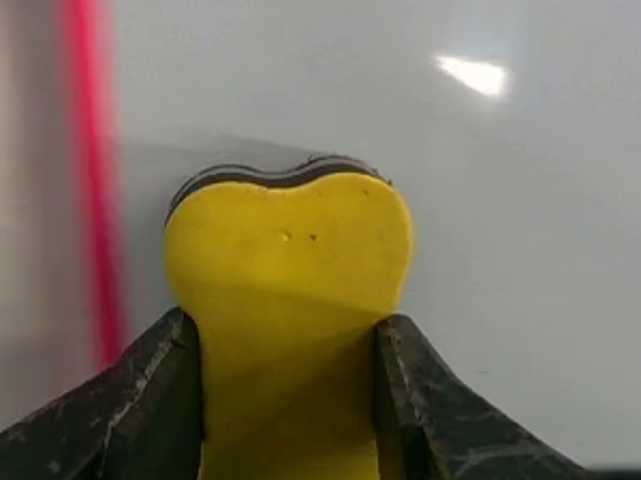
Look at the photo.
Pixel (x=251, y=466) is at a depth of 145 millimeters.
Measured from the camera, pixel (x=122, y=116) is 170 millimeters away.
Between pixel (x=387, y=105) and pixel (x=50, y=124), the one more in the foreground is pixel (x=50, y=124).
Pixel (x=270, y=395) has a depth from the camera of 140 millimeters.
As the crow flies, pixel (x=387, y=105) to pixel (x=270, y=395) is 80 millimeters.
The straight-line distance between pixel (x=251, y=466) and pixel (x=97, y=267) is 52 millimeters.
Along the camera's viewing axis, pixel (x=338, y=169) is 132 millimeters out.
